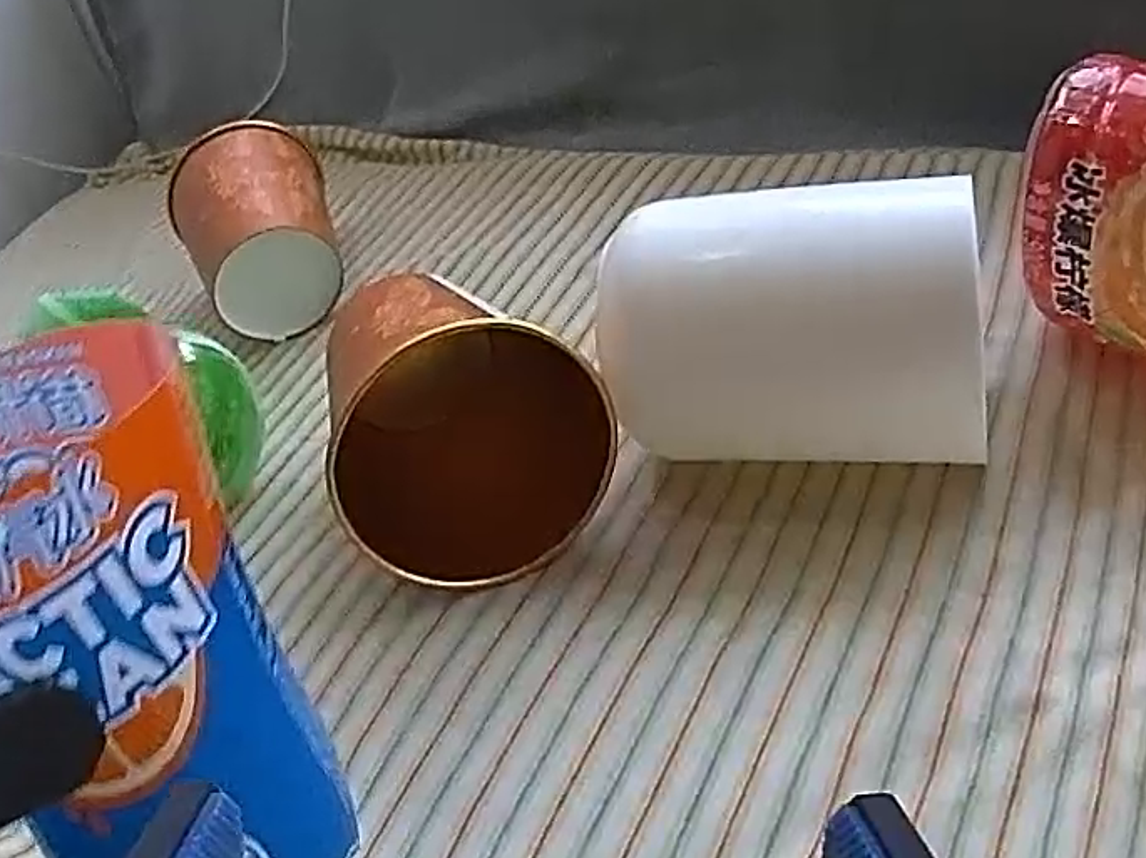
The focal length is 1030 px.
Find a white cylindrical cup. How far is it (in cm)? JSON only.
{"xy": [790, 325], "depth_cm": 22.2}
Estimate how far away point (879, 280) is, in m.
0.21
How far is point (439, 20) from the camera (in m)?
0.48
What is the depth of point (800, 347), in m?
0.22
